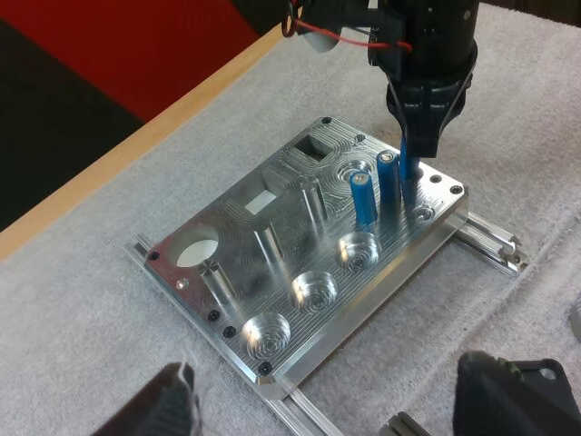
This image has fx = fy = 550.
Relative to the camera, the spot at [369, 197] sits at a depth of 17in.
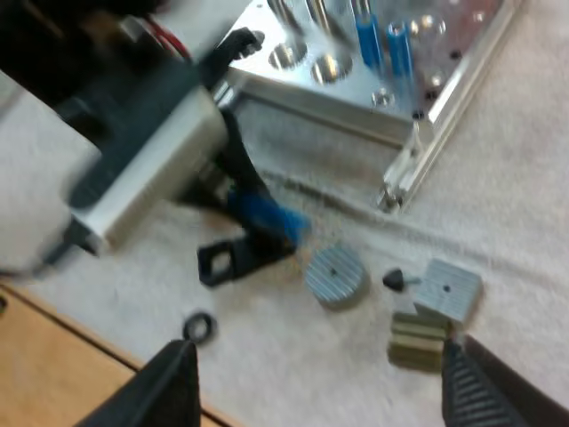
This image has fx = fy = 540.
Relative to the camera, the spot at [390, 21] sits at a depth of 20in.
